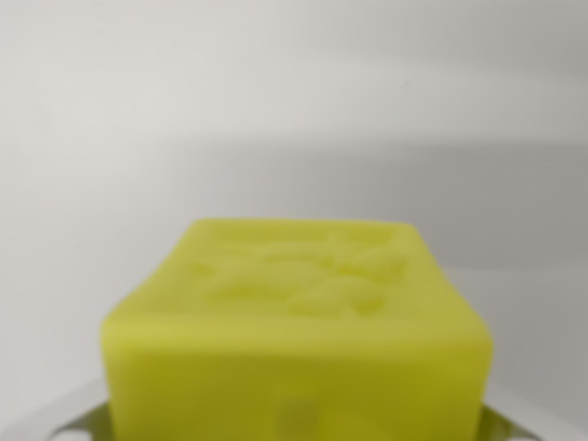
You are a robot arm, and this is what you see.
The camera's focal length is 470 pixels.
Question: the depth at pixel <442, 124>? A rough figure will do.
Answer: About 205 millimeters.

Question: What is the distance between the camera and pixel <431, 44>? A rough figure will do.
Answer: About 196 millimeters.

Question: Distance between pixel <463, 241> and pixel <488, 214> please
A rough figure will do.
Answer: About 17 millimeters.

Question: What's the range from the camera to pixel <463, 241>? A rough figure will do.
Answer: About 219 millimeters.

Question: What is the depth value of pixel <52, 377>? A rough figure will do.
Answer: About 250 millimeters.

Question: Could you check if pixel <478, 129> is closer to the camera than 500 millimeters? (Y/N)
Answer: Y.

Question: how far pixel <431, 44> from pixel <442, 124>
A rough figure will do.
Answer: About 33 millimeters.

